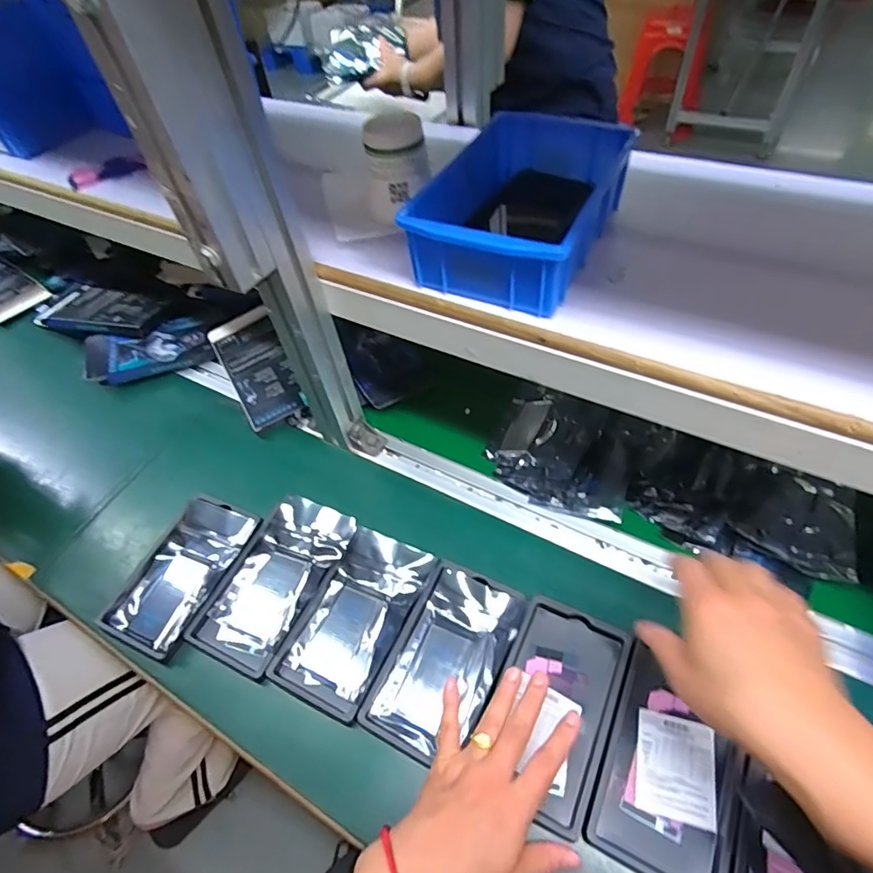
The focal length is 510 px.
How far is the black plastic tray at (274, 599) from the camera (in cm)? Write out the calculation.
Endpoints: (328, 507), (224, 662)
True size: about 18.7 cm
Apparent size = sqrt((328 - 224)^2 + (662 - 507)^2) = 187 px
Distance = focal length * true size / apparent size = 510 * 18.7 / 187 = 51.0 cm
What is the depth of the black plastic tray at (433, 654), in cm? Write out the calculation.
Endpoints: (494, 583), (400, 749)
True size: about 16.9 cm
Apparent size = sqrt((494 - 400)^2 + (749 - 583)^2) = 191 px
Distance = focal length * true size / apparent size = 510 * 16.9 / 191 = 45.1 cm
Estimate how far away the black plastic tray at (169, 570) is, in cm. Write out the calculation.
Endpoints: (226, 504), (131, 645)
True size: about 17.6 cm
Apparent size = sqrt((226 - 131)^2 + (645 - 504)^2) = 170 px
Distance = focal length * true size / apparent size = 510 * 17.6 / 170 = 52.8 cm
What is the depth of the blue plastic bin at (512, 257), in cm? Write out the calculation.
Endpoints: (396, 214), (585, 261)
True size: about 16.2 cm
Apparent size = sqrt((585 - 396)^2 + (261 - 214)^2) = 195 px
Distance = focal length * true size / apparent size = 510 * 16.2 / 195 = 42.4 cm
